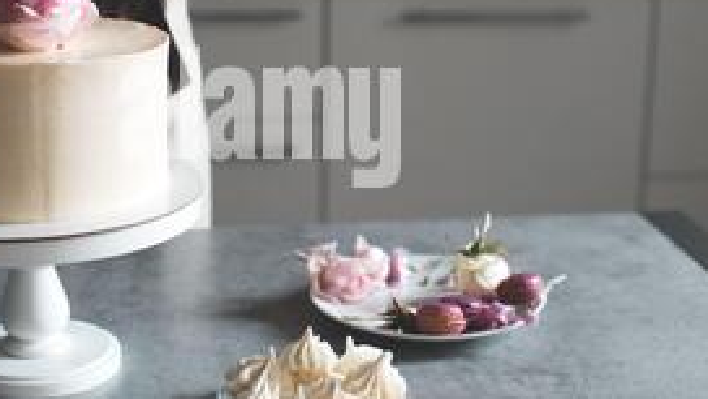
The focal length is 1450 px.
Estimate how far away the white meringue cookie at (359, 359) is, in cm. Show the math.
Opposite edges: (344, 346), (391, 364)
Actual size ≈ 3.6 cm
Apparent size = √((391 - 344)² + (364 - 346)²) = 50 px
Distance = focal length · actual size / apparent size = 1450 · 3.6 / 50 = 104.4 cm
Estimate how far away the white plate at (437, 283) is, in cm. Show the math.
Opposite edges: (307, 296), (550, 296)
Actual size ≈ 20.5 cm
Apparent size = 550 - 307 = 243 px
Distance = focal length · actual size / apparent size = 1450 · 20.5 / 243 = 122.3 cm
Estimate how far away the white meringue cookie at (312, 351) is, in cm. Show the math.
Opposite edges: (289, 376), (327, 341)
Actual size ≈ 3.7 cm
Apparent size = √((327 - 289)² + (376 - 341)²) = 52 px
Distance = focal length · actual size / apparent size = 1450 · 3.7 / 52 = 103.2 cm
